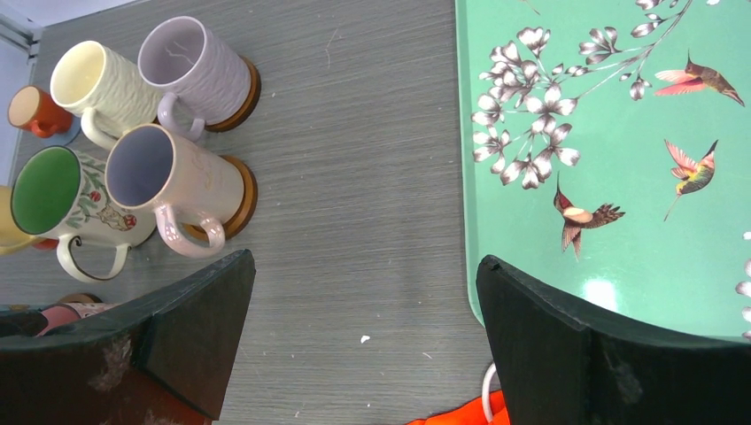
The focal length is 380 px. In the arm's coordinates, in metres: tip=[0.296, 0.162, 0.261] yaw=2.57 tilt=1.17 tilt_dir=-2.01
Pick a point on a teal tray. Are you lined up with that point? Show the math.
Teal tray: pixel (619, 96)
Where the gripper would land, going straight down: (443, 300)
Error right in the picture: about 0.181 m
Error up in the picture: about 0.186 m
Picture right, in the arm's axes = (cos(yaw), sin(yaw)) = (cos(2.57), sin(2.57)) = (-0.841, 0.541)
Picture up, in the arm's axes = (-sin(yaw), cos(yaw)) = (-0.541, -0.841)
Move = error right * picture right + error up * picture up = 0.181 * (-0.841, 0.541) + 0.186 * (-0.541, -0.841) = (-0.253, -0.059) m
New position = tip + move = (0.296, 0.162) + (-0.253, -0.059) = (0.043, 0.103) m
Length of the move = sqrt((-0.253)^2 + (-0.059)^2) = 0.260 m
Lined up (within 0.02 m)? 0.260 >= 0.02, so no
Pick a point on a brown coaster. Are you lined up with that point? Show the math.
Brown coaster: pixel (236, 223)
Where the gripper would land, going straight down: (443, 300)
Error right in the picture: about -0.235 m
Error up in the picture: about 0.093 m
Picture right, in the arm's axes = (cos(yaw), sin(yaw)) = (cos(2.57), sin(2.57)) = (-0.841, 0.541)
Picture up, in the arm's axes = (-sin(yaw), cos(yaw)) = (-0.541, -0.841)
Move = error right * picture right + error up * picture up = -0.235 * (-0.841, 0.541) + 0.093 * (-0.541, -0.841) = (0.147, -0.205) m
New position = tip + move = (0.296, 0.162) + (0.147, -0.205) = (0.443, -0.043) m
Length of the move = sqrt(0.147^2 + (-0.205)^2) = 0.252 m
Lined up (within 0.02 m)? 0.252 >= 0.02, so no
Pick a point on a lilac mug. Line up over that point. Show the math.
Lilac mug: pixel (173, 57)
Where the gripper would land, going straight down: (443, 300)
Error right in the picture: about -0.292 m
Error up in the picture: about 0.286 m
Picture right, in the arm's axes = (cos(yaw), sin(yaw)) = (cos(2.57), sin(2.57)) = (-0.841, 0.541)
Picture up, in the arm's axes = (-sin(yaw), cos(yaw)) = (-0.541, -0.841)
Move = error right * picture right + error up * picture up = -0.292 * (-0.841, 0.541) + 0.286 * (-0.541, -0.841) = (0.091, -0.398) m
New position = tip + move = (0.296, 0.162) + (0.091, -0.398) = (0.387, -0.236) m
Length of the move = sqrt(0.091^2 + (-0.398)^2) = 0.408 m
Lined up to begin with (within 0.02 m)? 0.408 >= 0.02, so no
